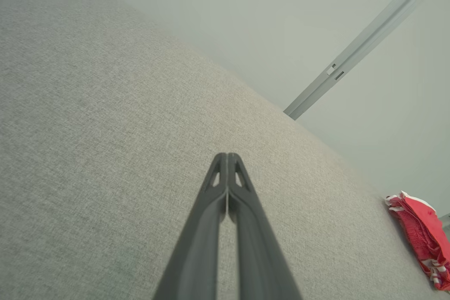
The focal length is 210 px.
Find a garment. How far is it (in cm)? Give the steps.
Position in the image: (428, 241)
Endpoints: (416, 256), (447, 238)
Apparent span = sqrt((447 - 416)**2 + (256 - 238)**2) = 36 px
True span ~ 6.5 cm
Depth = focal length * true span / apparent span = 210 * 6.5 / 36 = 37.9 cm
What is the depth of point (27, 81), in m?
0.174
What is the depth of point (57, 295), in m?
0.119
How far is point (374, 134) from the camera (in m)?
0.838
